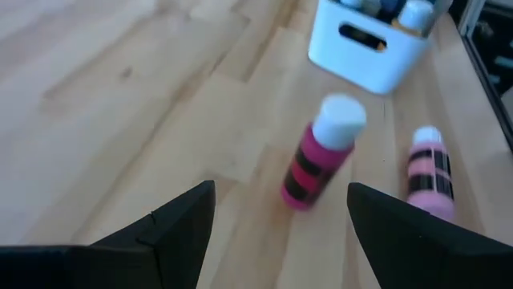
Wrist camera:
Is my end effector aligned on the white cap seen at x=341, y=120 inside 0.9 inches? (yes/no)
No.

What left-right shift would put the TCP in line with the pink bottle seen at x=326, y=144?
Right by 1.2 inches.

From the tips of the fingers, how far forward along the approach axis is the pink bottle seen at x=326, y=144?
2.1 inches.

